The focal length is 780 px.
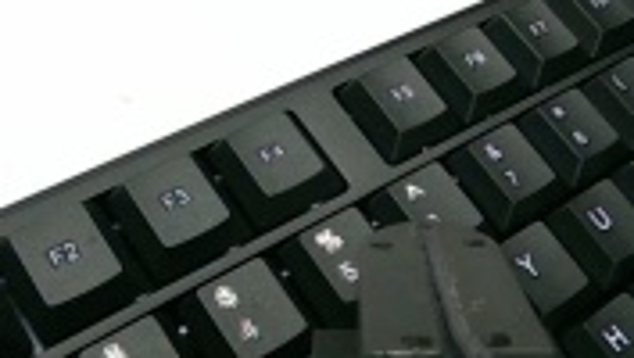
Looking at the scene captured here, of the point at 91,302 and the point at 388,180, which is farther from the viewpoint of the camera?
the point at 388,180

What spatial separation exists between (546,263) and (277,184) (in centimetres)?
4.8

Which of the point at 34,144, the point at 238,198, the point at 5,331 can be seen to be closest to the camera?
the point at 5,331

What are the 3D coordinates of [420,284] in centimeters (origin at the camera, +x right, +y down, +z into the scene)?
(1.2, 1.2, 9.0)

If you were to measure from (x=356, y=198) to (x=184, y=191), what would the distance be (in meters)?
0.030

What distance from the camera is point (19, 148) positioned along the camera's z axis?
6.06 inches

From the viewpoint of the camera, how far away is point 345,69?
0.497 feet

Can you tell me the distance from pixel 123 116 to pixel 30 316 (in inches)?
2.23

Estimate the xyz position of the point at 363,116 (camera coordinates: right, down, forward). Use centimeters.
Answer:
(0.9, -1.1, 14.7)

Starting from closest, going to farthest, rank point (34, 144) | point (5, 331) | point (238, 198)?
point (5, 331)
point (238, 198)
point (34, 144)

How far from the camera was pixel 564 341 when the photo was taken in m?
0.127

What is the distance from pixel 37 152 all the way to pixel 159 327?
0.185ft

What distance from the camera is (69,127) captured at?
0.520 feet

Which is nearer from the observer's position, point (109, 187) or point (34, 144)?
point (109, 187)

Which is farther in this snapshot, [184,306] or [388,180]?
[388,180]

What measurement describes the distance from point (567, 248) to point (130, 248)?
7.6cm

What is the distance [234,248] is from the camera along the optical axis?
129mm

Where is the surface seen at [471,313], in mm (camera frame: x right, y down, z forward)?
(17, 14, 82)

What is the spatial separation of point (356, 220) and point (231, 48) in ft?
0.211

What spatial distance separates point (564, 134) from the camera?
5.87 inches

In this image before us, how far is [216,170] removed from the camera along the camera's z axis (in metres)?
0.135

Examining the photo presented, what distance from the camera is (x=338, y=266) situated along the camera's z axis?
0.125 meters

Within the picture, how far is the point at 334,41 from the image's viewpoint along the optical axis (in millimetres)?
184
